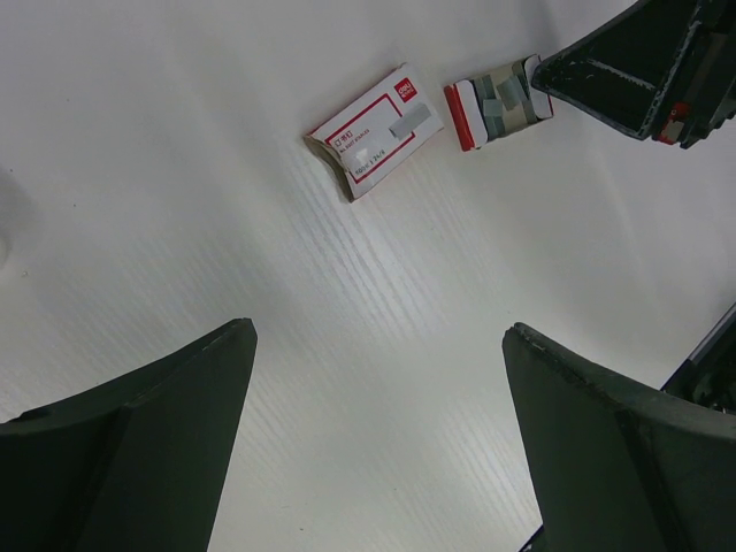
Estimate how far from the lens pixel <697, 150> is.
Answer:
356 mm
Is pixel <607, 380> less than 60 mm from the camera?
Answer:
no
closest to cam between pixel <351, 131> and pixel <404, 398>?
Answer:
pixel <351, 131>
